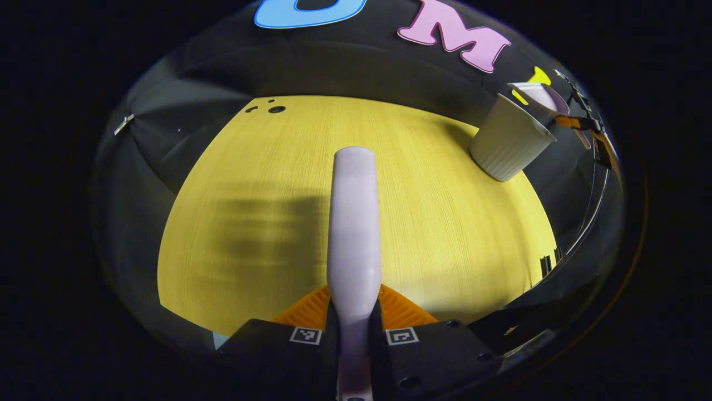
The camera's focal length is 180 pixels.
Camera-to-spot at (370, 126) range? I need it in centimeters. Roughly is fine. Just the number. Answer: 41
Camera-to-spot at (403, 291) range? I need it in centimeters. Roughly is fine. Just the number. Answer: 22
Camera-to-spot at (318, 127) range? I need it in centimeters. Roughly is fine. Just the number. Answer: 38
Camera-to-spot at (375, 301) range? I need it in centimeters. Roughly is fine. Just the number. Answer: 10
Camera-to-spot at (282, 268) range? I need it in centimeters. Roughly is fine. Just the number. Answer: 21
